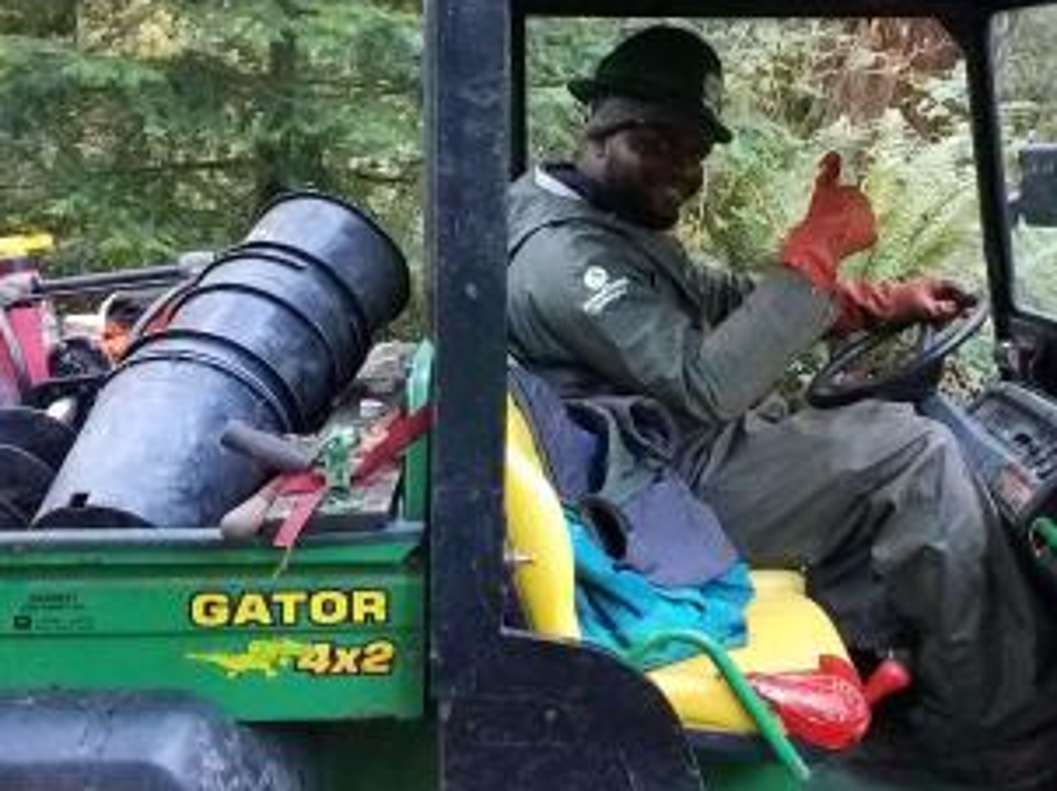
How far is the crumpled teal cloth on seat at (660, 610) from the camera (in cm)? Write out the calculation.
Edges: (575, 585), (747, 627)
Actual span: about 29.9 cm
Span in pixels = sqrt((747 - 575)^2 + (627 - 585)^2) = 177 px
Focal length: about 1760 px
Distance = focal length * actual span / span in pixels = 1760 * 29.9 / 177 = 297.3 cm
